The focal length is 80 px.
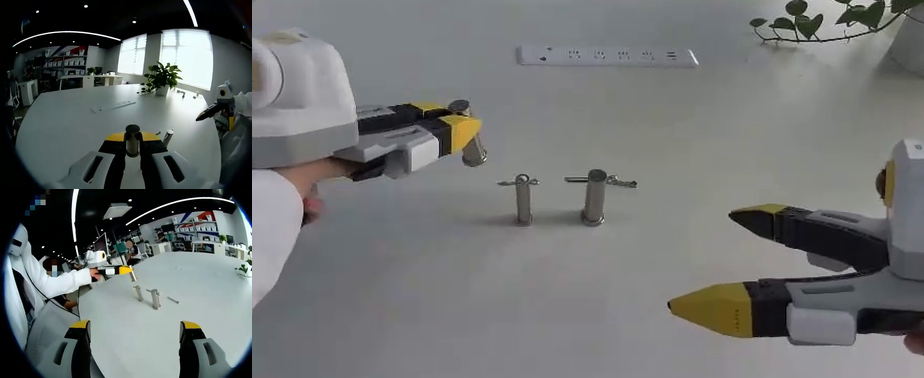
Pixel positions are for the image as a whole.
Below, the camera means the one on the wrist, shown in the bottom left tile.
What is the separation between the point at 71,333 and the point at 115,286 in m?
0.457

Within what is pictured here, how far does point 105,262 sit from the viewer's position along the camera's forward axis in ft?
1.129

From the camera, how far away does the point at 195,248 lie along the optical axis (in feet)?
9.938

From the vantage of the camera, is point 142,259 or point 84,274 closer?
point 84,274

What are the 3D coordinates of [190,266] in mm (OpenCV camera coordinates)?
(383, -120, 436)

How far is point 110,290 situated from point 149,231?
5.673 metres

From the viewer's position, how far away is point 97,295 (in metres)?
0.468

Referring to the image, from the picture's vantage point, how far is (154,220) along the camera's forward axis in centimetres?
418.4

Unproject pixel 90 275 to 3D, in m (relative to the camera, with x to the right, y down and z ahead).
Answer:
(-0.170, -0.042, 0.314)

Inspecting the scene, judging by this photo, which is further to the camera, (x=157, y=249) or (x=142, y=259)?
(x=157, y=249)

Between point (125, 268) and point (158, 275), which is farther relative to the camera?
point (158, 275)

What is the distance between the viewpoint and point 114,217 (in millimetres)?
2683

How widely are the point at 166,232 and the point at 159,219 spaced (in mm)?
2075

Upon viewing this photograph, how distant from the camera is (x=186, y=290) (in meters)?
0.275

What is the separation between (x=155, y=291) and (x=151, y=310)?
0.068 m

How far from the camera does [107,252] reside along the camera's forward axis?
0.738 m

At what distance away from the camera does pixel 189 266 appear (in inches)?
17.69
